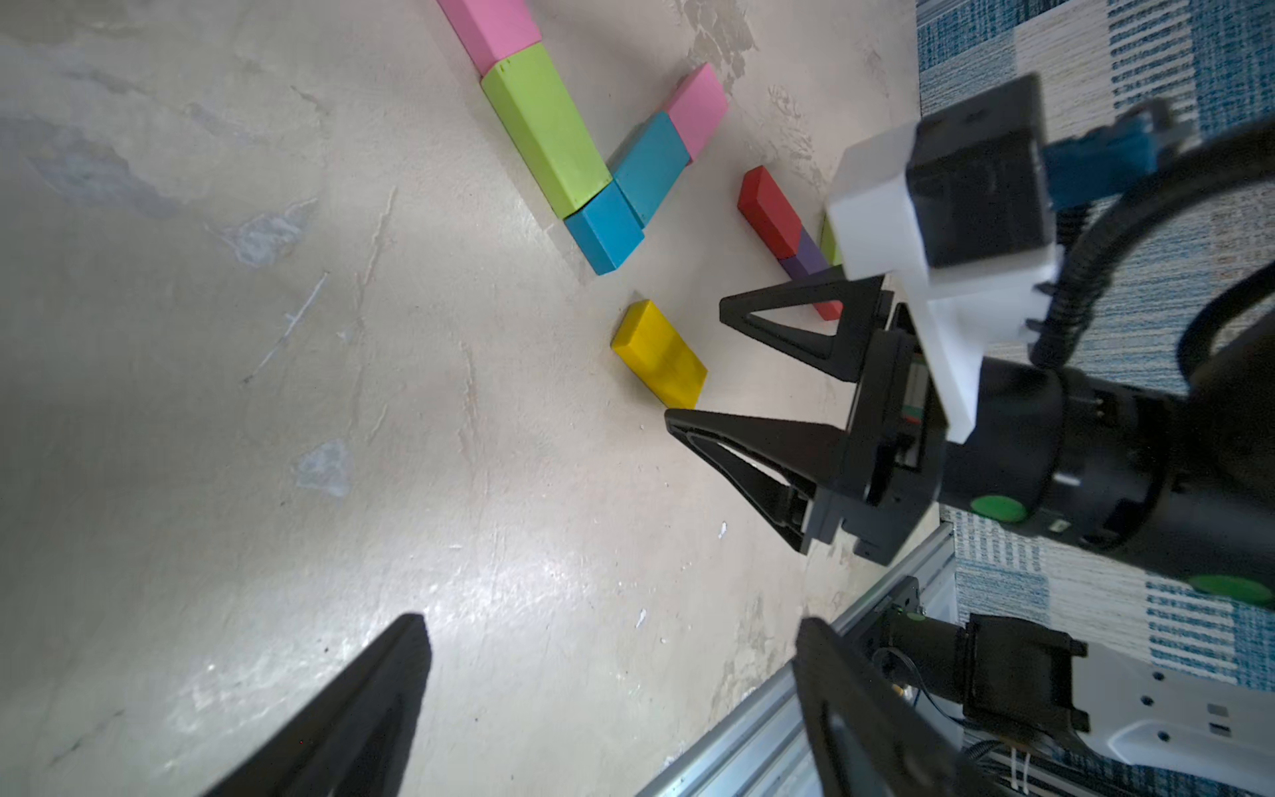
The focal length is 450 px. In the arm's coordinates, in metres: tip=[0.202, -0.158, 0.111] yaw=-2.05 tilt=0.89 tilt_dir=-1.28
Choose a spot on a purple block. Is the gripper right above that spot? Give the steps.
Purple block: pixel (803, 259)
Spot straight below the gripper: (445, 553)
Offset right in the image ≈ 0.255 m
Offset up in the image ≈ 0.165 m
Image right, in the arm's axes = (cos(yaw), sin(yaw)) = (cos(-2.05), sin(-2.05)) = (-0.461, -0.887)
Image up, in the arm's axes = (-sin(yaw), cos(yaw)) = (0.887, -0.461)
Move = offset right × image right + offset up × image up = 0.255 × (-0.461, -0.887) + 0.165 × (0.887, -0.461) = (0.029, -0.302) m
Goal = tip + move = (0.202, -0.158) + (0.029, -0.302) = (0.231, -0.460) m
Length of the move = √(0.029² + (-0.302)²) = 0.303 m
Lined up (within 0.02 m)? 0.303 ≥ 0.02, so no
